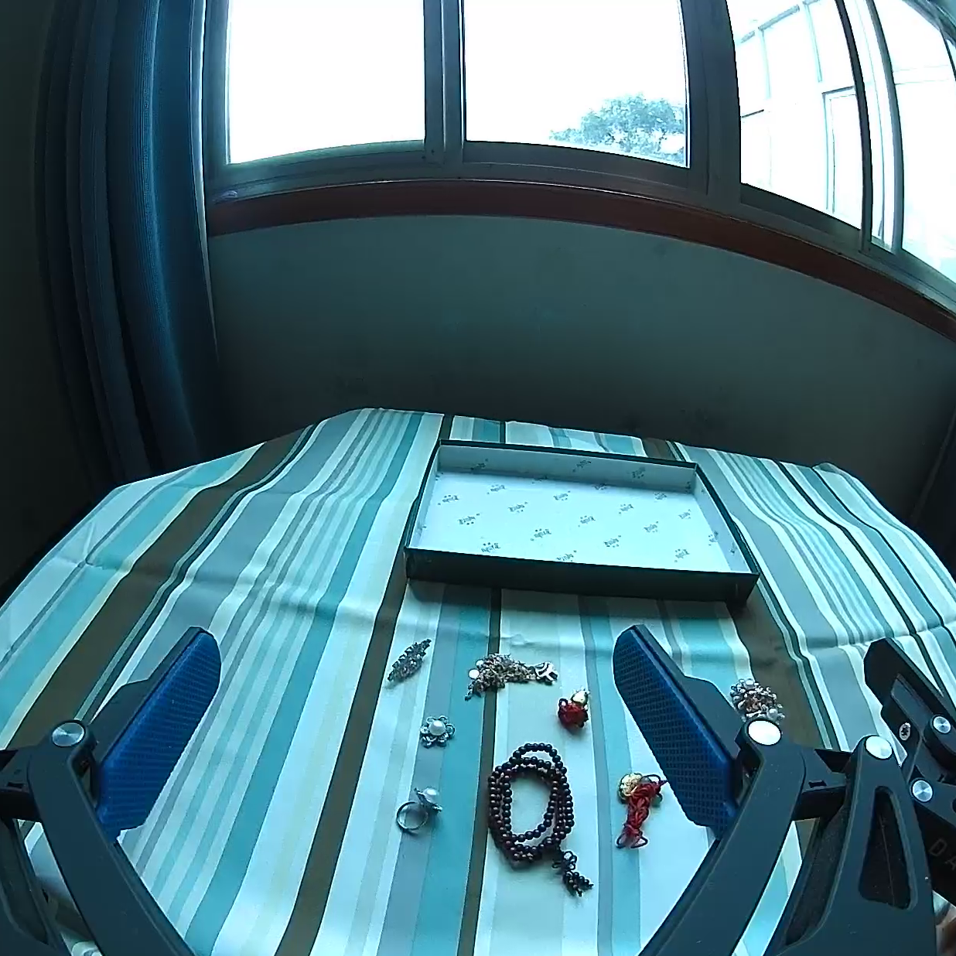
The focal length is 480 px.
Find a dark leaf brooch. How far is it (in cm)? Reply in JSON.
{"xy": [411, 660], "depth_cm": 33.2}
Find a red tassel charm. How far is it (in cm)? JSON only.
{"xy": [639, 801], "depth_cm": 22.4}
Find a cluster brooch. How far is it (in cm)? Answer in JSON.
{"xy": [756, 698], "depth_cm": 27.1}
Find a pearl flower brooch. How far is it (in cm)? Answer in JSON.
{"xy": [438, 729], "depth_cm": 28.4}
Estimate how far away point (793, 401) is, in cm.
79.0
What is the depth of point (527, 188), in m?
0.70
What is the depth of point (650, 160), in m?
0.72
